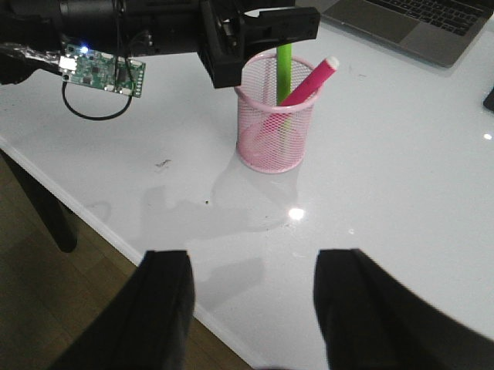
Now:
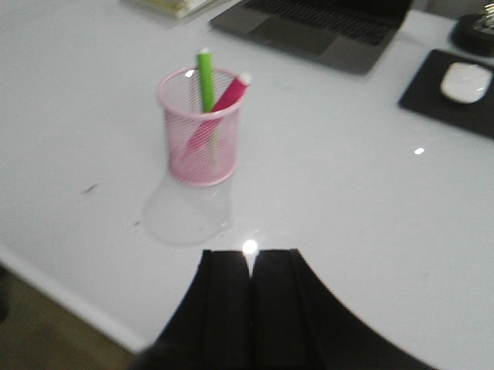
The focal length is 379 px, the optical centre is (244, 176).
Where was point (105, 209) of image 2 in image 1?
[177, 185]
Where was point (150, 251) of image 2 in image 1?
[217, 232]
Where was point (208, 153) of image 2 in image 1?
[279, 143]
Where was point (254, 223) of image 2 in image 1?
[317, 215]
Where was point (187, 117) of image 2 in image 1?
[261, 109]
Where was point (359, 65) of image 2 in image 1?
[442, 57]
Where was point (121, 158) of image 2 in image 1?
[193, 137]
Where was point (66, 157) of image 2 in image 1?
[143, 131]
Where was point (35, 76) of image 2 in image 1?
hidden
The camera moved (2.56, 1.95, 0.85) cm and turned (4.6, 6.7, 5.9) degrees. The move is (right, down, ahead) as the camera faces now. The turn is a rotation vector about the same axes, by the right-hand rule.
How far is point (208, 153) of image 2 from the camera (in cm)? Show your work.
Same point in image 1: (279, 143)
Lens distortion: small
With the camera's turn undone = (279, 143) rotated by (-4.6, -6.7, -5.9) degrees = (233, 172)
Disparity in x = 233 − 208 = 25 px
Pixels from centre = 233 − 244 = -11 px
Depth = (focal length × move right − pixels from centre × move ahead) / disparity = (379 × 2.56 − (-11) × 0.85) / 25 = (970.24 − (-9.35)) / 25 = 979.59 / 25 = 39.2 cm
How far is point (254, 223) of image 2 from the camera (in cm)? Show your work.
Same point in image 1: (317, 215)
Lens distortion: small
With the camera's turn undone = (317, 215) rotated by (-4.6, -6.7, -5.9) degrees = (278, 240)
Disparity in x = 278 − 254 = 24 px
Pixels from centre = 278 − 244 = 34 px
Depth = (focal length × move right − pixels from centre × move ahead) / disparity = (379 × 2.56 − 34 × 0.85) / 24 = (970.24 − 28.9) / 24 = 941.34 / 24 = 39.2 cm
